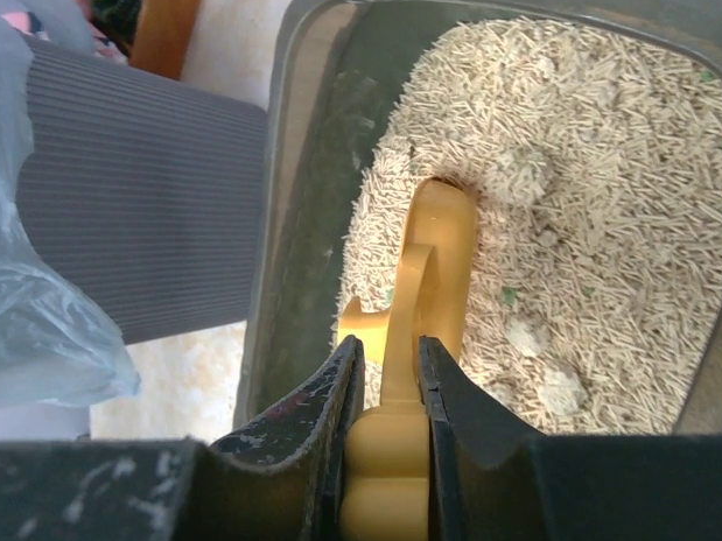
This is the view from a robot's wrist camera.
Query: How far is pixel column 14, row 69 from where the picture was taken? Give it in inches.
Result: About 11.1 inches
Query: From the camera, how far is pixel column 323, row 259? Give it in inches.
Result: About 12.8 inches
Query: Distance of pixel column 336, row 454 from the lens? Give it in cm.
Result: About 9.6 centimeters
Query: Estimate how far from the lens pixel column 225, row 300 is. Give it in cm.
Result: About 42.9 centimeters
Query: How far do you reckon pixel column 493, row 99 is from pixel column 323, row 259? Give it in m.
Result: About 0.141 meters
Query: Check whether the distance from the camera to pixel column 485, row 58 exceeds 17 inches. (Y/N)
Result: N
